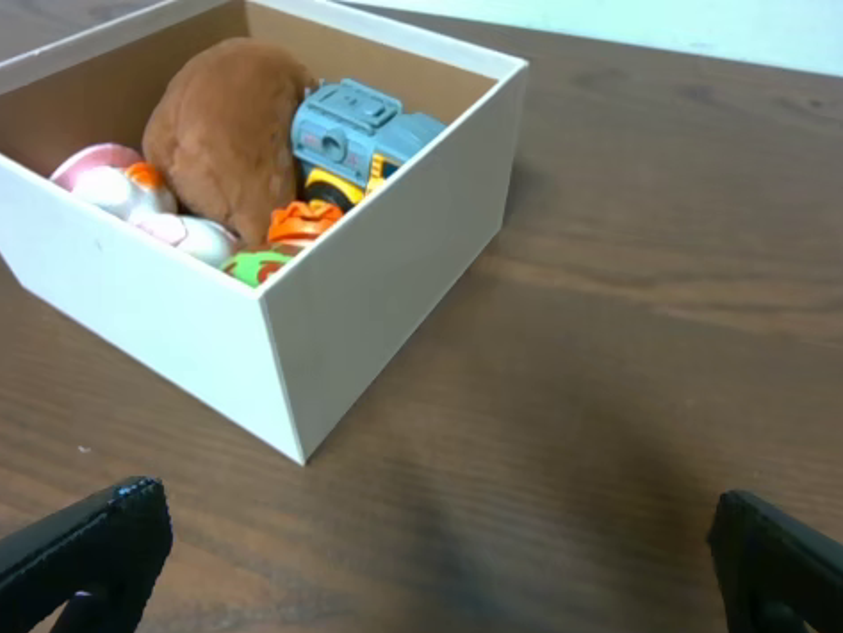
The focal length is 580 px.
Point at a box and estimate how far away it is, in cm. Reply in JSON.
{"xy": [275, 350], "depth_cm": 18.3}
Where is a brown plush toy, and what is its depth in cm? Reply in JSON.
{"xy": [216, 134], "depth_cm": 27.3}
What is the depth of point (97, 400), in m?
0.26
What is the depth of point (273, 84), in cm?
28.8
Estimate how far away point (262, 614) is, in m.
0.20
